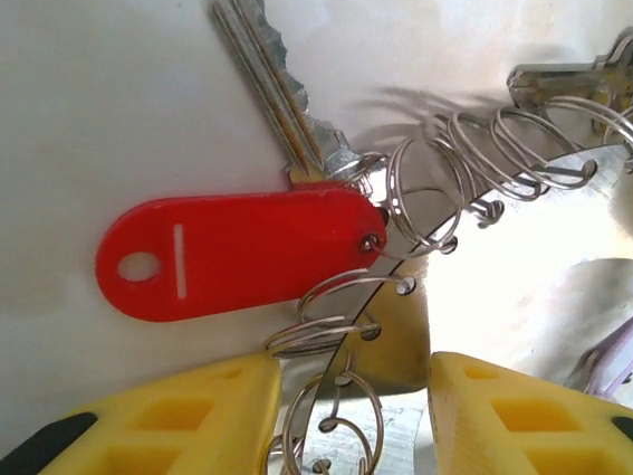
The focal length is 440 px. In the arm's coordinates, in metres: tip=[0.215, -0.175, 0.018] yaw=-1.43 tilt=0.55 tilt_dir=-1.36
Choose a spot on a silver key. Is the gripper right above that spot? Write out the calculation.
Silver key: pixel (320, 155)
Going straight down, the gripper lands at: (351, 368)
Offset right in the image ≈ -0.004 m
Offset up in the image ≈ 0.046 m
Image right, in the arm's axes = (cos(yaw), sin(yaw)) = (cos(-1.43), sin(-1.43)) = (0.140, -0.990)
Image up, in the arm's axes = (-sin(yaw), cos(yaw)) = (0.990, 0.140)
Move = offset right × image right + offset up × image up = -0.004 × (0.140, -0.990) + 0.046 × (0.990, 0.140) = (0.045, 0.010) m
Goal = tip + move = (0.215, -0.175) + (0.045, 0.010) = (0.260, -0.165) m
Length of the move = √(0.045² + 0.010²) = 0.046 m
Lined up (within 0.02 m)? 0.046 ≥ 0.02, so no
